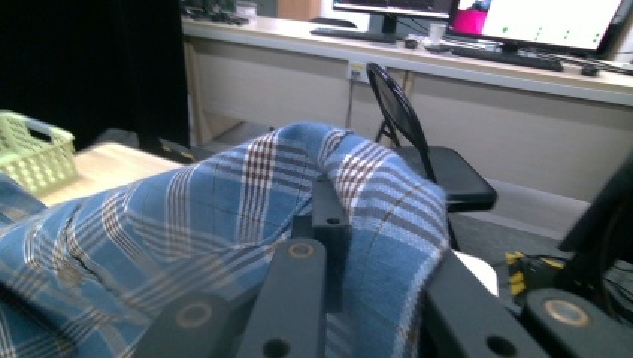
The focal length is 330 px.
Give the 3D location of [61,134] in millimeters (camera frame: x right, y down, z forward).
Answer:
(-441, -78, 560)

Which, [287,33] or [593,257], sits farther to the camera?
[287,33]

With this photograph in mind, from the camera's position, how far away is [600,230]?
3.374 feet

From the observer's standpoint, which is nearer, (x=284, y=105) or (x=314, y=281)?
(x=314, y=281)

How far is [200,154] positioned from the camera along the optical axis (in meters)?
1.955

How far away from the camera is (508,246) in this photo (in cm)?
147.2

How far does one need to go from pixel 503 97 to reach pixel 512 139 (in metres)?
0.189

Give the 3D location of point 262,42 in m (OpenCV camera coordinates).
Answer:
(-0.253, -0.657, 1.543)

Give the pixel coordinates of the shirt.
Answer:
(226, 217)

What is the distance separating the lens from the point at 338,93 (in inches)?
60.59

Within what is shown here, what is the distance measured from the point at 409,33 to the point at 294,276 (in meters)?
1.842

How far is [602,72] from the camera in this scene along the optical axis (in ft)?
4.062

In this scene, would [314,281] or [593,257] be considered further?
[593,257]

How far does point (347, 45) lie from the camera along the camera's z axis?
1410 millimetres

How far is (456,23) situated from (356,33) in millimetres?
445

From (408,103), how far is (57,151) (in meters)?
0.752

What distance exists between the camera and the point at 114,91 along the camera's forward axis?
62.17 inches

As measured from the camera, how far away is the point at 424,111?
142.3 cm
